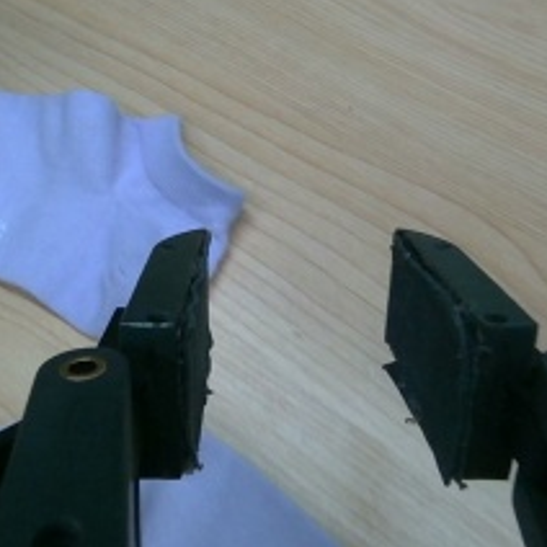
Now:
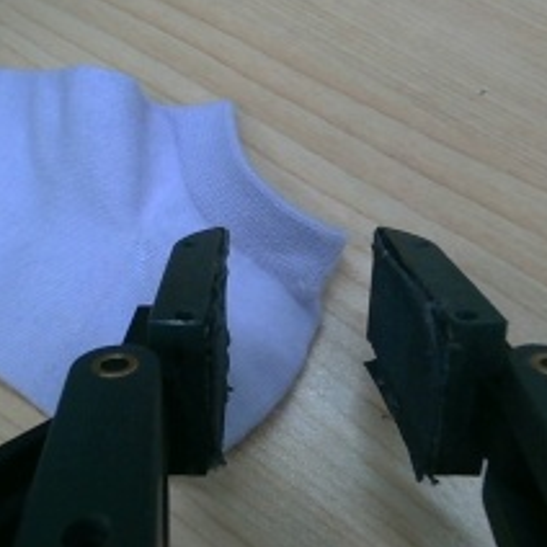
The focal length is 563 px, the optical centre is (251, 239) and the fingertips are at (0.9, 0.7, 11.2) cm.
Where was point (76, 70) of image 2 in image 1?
[72, 94]
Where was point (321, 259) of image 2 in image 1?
[227, 208]
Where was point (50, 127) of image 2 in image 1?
[53, 131]
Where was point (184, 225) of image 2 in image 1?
[142, 192]
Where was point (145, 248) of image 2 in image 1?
[116, 206]
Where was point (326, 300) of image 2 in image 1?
[232, 237]
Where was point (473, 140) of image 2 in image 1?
[340, 139]
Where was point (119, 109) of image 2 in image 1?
[101, 118]
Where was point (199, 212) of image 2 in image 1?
[152, 184]
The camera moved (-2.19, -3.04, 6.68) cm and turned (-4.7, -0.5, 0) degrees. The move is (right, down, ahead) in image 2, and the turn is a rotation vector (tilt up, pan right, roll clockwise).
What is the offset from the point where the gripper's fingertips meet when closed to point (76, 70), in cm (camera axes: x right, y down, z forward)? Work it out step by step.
Same point in image 1: (72, 94)
Lens distortion: small
Corrected for the turn = (72, 94) rotated by (4.7, 0.5, 0) degrees = (73, 44)
Parallax in y = 44 - 70 = -26 px
Pixels from centre = 44 - 239 = -195 px
Depth = (focal length * move down - pixels from centre * move ahead) / parallax = (563 * (-3.04) - (-195) * 6.68) / (-26) = (-1711.52 - (-1302.6)) / (-26) = -408.92 / (-26) = 15.7 cm
Right of the camera = (x - centre x) * depth / focal length = (76 - 251) * 15.7 / 563 = -4.9 cm
Down from the camera = (y - centre y) * depth / focal length = (70 - 239) * 15.7 / 563 = -4.7 cm
From the fingertips = (right, down, depth) - fingertips = (-4.9, -4.7, 15.7) - (0.9, 0.7, 11.2) = (-5.8, -5.4, 4.5) cm
Is that point where the fingertips would close? no
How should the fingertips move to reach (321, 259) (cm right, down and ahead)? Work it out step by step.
Same point in image 1: (227, 208)
Lens distortion: small
Corrected for the turn = (227, 208) rotated by (4.7, 0.5, 0) degrees = (232, 161)
Parallax in y = 161 - 259 = -98 px
Pixels from centre = 161 - 239 = -78 px
Depth = (focal length * move down - pixels from centre * move ahead) / parallax = (563 * (-3.04) - (-78) * 6.68) / (-98) = (-1711.52 - (-521.04)) / (-98) = -1190.48 / (-98) = 12.1 cm
Right of the camera = (x - centre x) * depth / focal length = (321 - 251) * 12.1 / 563 = 1.5 cm
Down from the camera = (y - centre y) * depth / focal length = (259 - 239) * 12.1 / 563 = 0.4 cm
From the fingertips = (right, down, depth) - fingertips = (1.5, 0.4, 12.1) - (0.9, 0.7, 11.2) = (0.6, -0.3, 0.9) cm
Is that point where the fingertips would close? maybe
